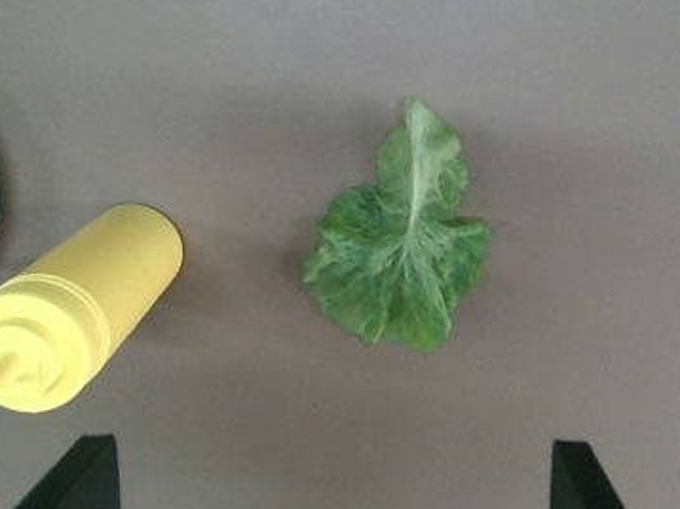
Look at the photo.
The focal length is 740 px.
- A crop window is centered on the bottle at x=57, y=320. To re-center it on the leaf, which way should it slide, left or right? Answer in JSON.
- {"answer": "right"}
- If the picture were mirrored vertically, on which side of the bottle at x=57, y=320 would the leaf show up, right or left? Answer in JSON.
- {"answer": "right"}
